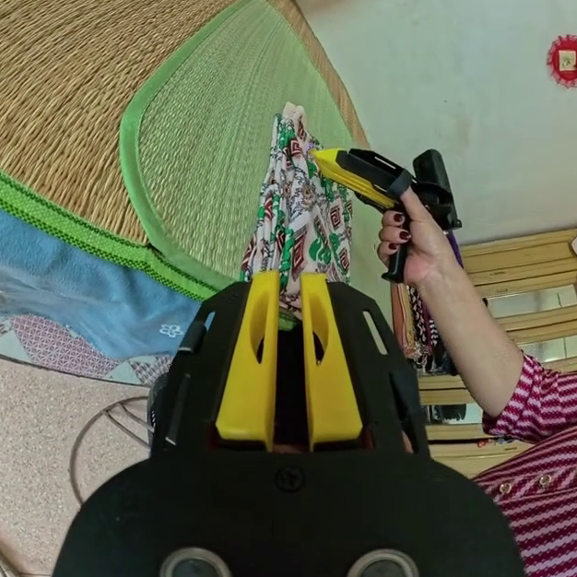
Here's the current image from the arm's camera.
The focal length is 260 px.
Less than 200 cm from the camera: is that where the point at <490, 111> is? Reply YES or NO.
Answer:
YES
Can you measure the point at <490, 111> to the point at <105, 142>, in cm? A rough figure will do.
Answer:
165
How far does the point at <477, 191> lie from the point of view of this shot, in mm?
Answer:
1453
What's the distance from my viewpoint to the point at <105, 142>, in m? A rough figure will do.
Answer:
0.15
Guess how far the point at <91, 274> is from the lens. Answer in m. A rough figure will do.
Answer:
0.16
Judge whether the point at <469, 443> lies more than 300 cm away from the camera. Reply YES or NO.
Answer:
NO
